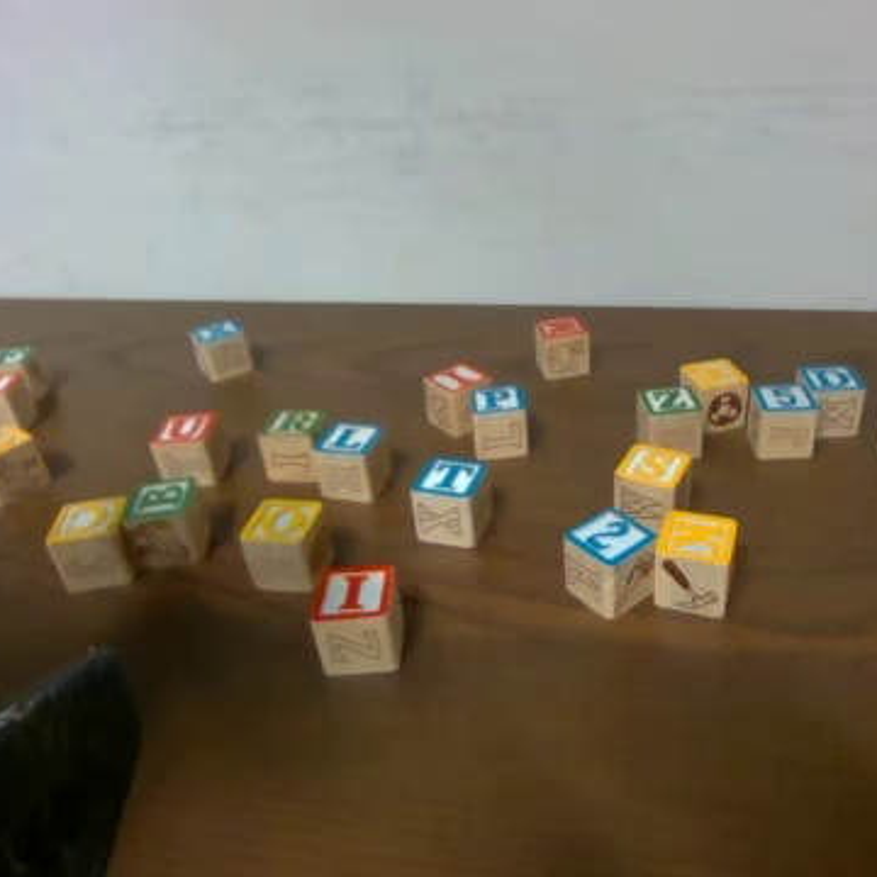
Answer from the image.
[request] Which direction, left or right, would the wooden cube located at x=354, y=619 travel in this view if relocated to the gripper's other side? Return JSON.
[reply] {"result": "right"}
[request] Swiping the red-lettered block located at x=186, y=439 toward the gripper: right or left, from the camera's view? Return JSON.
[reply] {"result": "right"}
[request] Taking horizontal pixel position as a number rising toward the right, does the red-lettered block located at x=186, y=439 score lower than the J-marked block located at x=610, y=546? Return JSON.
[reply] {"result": "yes"}
